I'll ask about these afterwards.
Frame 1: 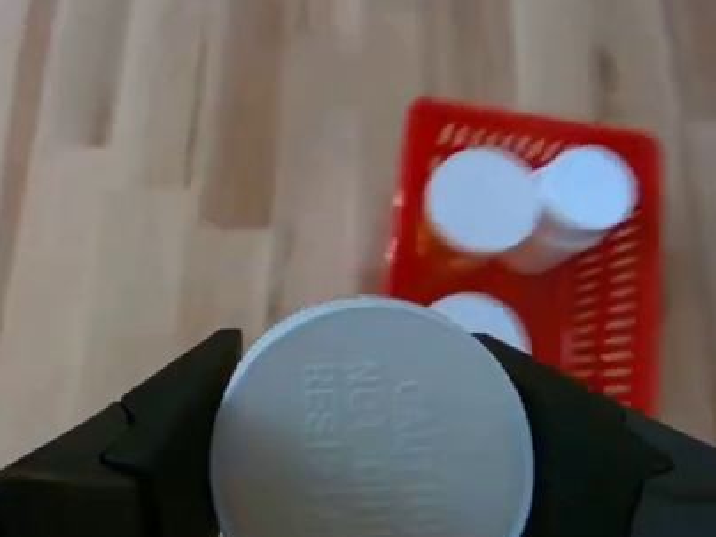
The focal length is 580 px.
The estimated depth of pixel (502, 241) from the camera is 23cm.
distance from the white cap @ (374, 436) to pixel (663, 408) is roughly 26cm
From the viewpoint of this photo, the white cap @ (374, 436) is 8cm away.
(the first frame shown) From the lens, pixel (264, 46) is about 32cm away.
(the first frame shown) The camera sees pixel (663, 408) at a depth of 29cm.
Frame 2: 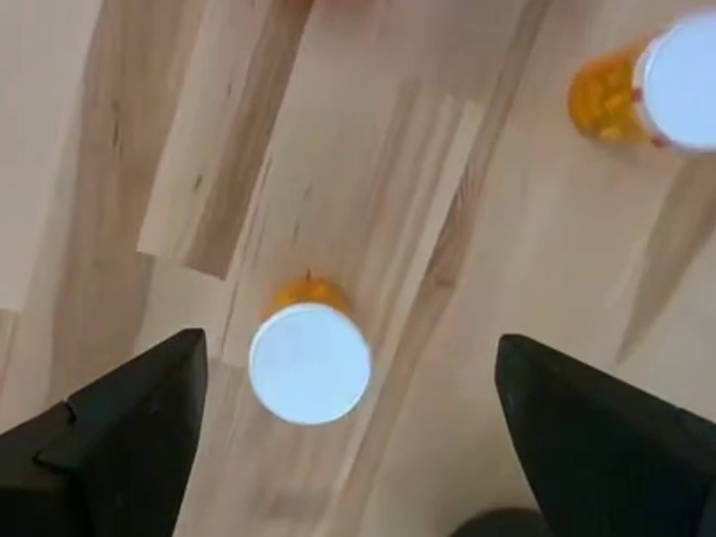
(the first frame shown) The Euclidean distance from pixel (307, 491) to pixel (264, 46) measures 30cm.
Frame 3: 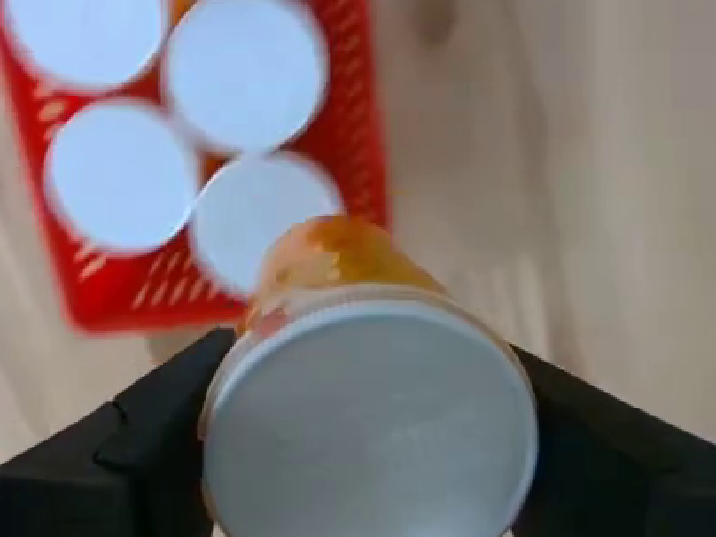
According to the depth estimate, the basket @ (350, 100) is 18cm from the camera.
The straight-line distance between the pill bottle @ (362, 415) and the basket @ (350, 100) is 13cm.
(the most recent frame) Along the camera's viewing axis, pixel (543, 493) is 8cm out.
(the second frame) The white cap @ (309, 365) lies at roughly 21cm from the camera.
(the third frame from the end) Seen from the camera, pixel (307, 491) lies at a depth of 8cm.
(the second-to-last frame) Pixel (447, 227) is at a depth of 27cm.
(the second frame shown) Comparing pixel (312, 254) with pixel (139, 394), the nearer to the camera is pixel (139, 394).
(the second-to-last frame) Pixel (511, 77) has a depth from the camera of 26cm.
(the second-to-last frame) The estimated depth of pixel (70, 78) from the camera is 24cm.
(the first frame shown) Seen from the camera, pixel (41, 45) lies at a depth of 31cm.
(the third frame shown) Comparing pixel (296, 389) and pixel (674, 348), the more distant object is pixel (674, 348).
